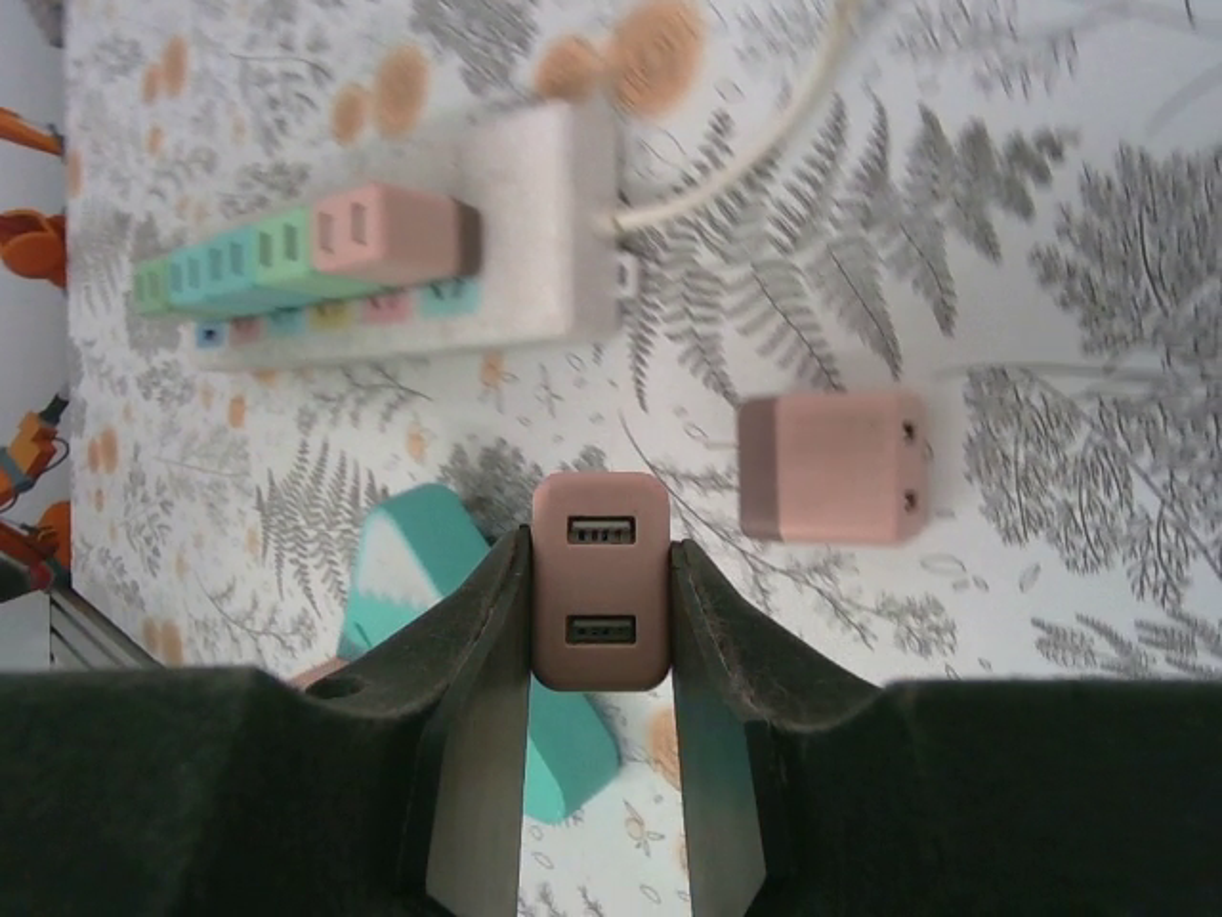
Q: If the pink plug and the loose pink block at 835,469 swapped places, on which side of the loose pink block at 835,469 would the pink plug then be in the image, right or left?
A: Right
Q: Sweeping the pink plug closer to the loose pink block at 835,469: fingers go on which side of the pink plug, right or left, in the camera view?
A: Left
Q: With a gradient filter shading the lower part of the frame, which of the loose pink block at 835,469 or the pink plug receives heavier shading?
A: The pink plug
Q: If you index the photo as a matrix with rows counted from the top, does the pink plug sit in a later row than the loose pink block at 835,469?
A: Yes
